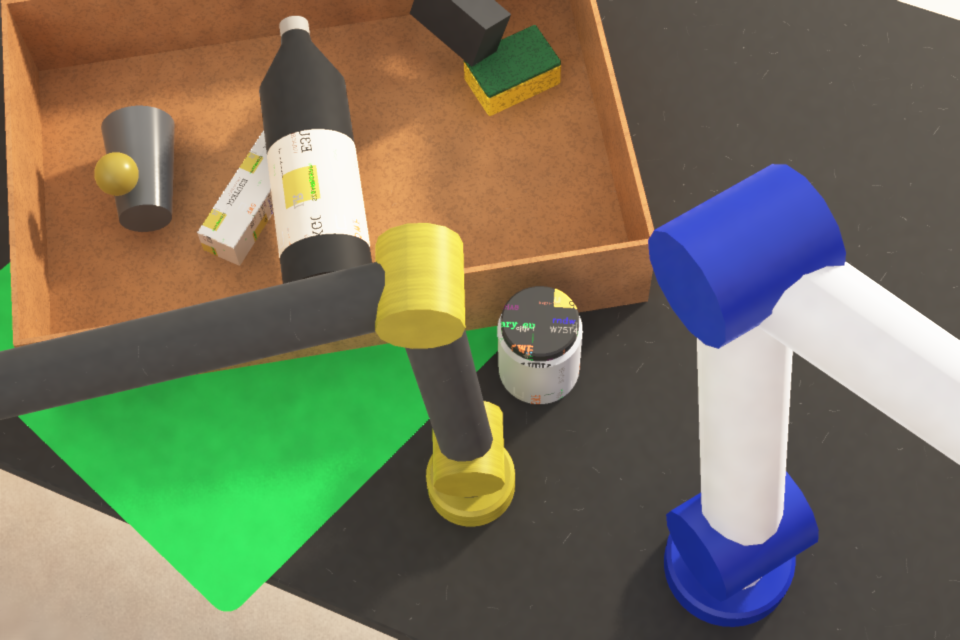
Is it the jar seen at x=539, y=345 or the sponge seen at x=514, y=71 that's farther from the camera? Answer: The sponge
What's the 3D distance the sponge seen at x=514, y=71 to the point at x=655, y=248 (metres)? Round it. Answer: 0.6 metres
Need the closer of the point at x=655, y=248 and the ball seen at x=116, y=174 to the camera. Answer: The point at x=655, y=248
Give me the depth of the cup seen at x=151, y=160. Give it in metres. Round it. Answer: 1.5 metres
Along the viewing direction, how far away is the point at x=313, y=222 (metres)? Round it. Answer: 1.4 metres
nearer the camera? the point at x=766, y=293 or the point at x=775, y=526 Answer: The point at x=766, y=293
